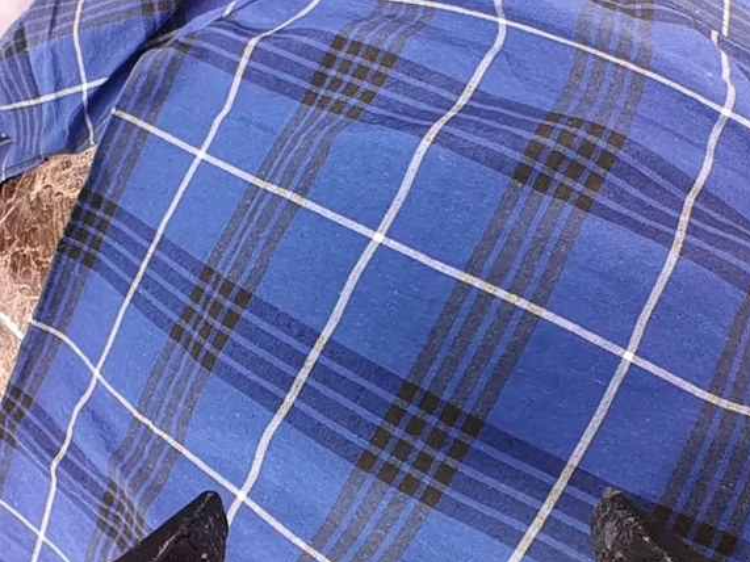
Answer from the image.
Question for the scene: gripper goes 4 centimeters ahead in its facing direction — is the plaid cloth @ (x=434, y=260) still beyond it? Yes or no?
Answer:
yes
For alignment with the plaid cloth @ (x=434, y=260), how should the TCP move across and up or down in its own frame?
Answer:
right: 0.9 centimeters, up: 2.5 centimeters
